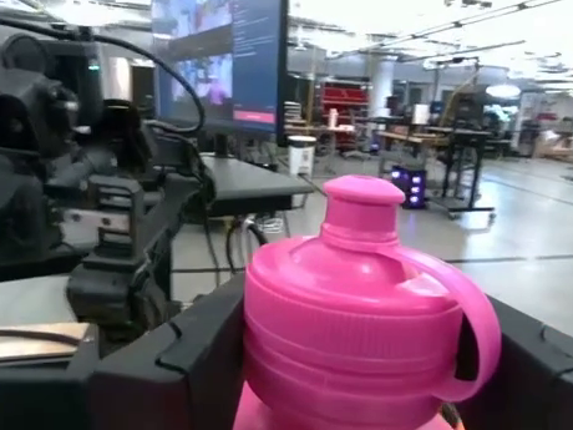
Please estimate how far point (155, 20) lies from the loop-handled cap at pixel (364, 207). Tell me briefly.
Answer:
Looks like 1274mm.
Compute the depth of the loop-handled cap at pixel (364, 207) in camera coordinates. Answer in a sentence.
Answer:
The depth is 80mm.
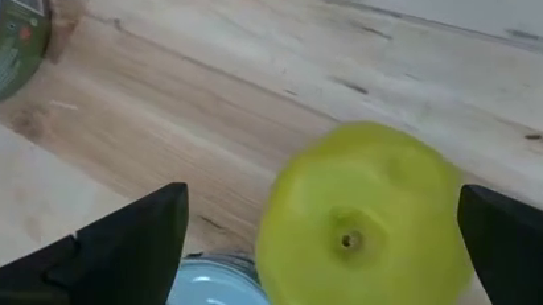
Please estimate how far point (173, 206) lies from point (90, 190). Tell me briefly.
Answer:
Looks like 148mm.
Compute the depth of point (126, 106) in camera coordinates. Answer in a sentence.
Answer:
The depth is 223mm.
